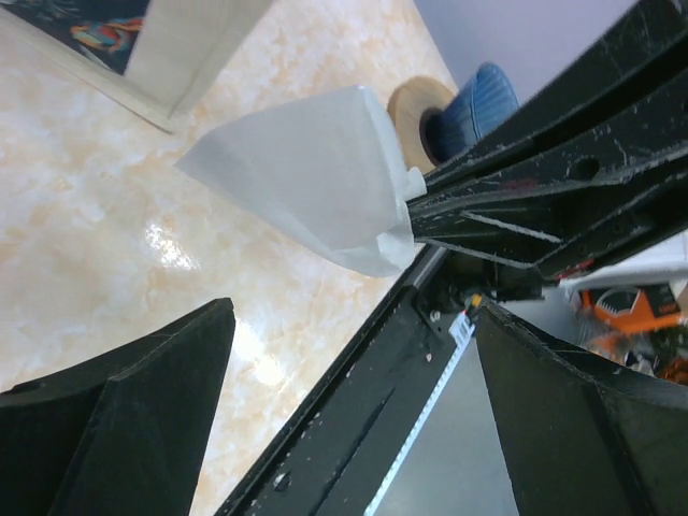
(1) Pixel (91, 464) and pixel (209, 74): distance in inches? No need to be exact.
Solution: About 12 in, straight-line.
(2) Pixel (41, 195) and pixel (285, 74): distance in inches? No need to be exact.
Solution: About 10 in, straight-line.
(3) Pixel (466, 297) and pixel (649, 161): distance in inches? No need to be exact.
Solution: About 18 in, straight-line.
